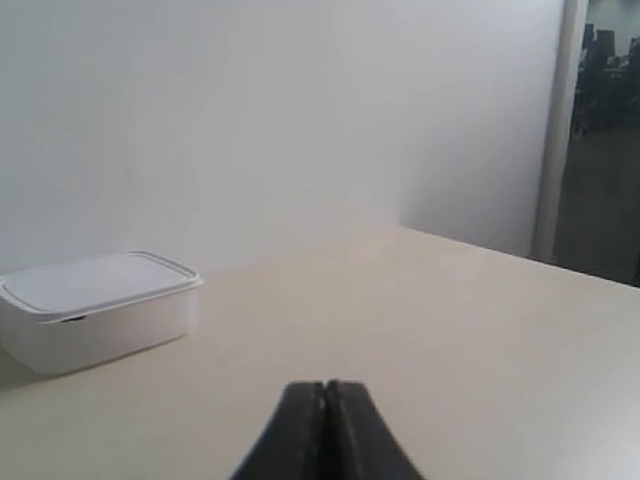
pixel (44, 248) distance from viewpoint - 71.7 cm.
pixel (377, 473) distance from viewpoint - 8.5 cm.
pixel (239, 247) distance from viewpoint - 92.2 cm.
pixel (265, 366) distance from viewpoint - 66.7 cm.
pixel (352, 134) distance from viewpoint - 103.0 cm.
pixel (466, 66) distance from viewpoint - 120.7 cm.
